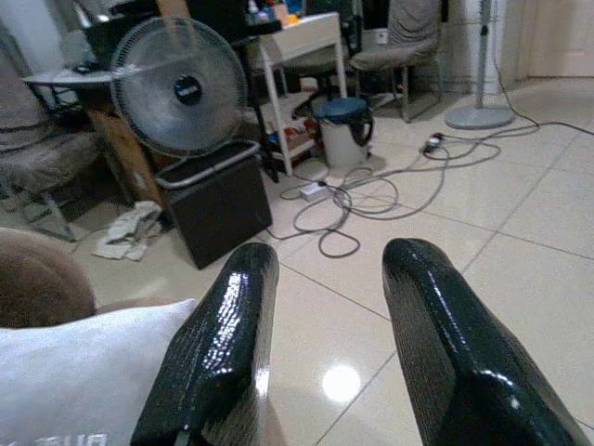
**The surface at (321, 254) — depth, in cm?**
Around 136.3 centimetres

**how much farther is the surface at (372, 391) compared to the surface at (424, 428)
In cm, please.**
Around 84.4 centimetres

**please estimate depth for the surface at (220, 279)
In cm, please.**
Around 7.8 centimetres

